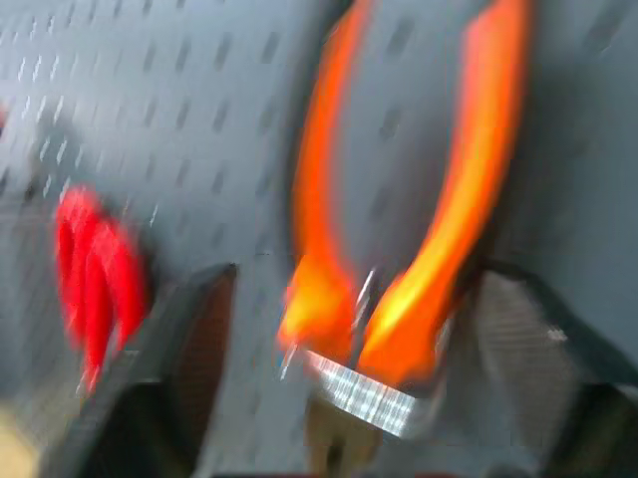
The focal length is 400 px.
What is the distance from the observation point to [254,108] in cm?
14.3

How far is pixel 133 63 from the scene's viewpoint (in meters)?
0.18

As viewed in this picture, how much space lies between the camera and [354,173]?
4.91 inches

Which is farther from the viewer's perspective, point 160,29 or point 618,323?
point 160,29

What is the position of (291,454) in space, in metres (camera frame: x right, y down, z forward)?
(-0.010, 0.091, 0.165)

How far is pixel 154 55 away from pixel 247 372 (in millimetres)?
147

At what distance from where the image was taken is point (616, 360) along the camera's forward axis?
63mm

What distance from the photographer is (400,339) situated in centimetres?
9.1

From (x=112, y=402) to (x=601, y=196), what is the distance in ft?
0.37

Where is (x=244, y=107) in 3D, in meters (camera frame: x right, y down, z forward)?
(-0.026, -0.049, 0.146)

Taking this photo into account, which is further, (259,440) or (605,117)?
(259,440)

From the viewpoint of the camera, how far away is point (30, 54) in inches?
9.91

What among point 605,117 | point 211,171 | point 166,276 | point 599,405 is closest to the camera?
point 599,405

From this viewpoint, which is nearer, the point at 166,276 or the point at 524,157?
the point at 524,157

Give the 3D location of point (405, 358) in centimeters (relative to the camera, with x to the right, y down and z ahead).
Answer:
(2.1, 2.8, 9.2)

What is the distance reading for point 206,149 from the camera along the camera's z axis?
0.529 ft

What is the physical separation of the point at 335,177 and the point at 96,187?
0.532 feet

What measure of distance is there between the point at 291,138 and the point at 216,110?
1.54 inches

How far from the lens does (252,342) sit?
6.56 inches

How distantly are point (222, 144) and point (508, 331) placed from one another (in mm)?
121

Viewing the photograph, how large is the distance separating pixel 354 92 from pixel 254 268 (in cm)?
7.7

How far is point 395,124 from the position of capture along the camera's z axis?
0.12 metres

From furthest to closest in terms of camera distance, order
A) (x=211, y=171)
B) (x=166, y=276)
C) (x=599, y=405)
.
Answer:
(x=166, y=276) → (x=211, y=171) → (x=599, y=405)
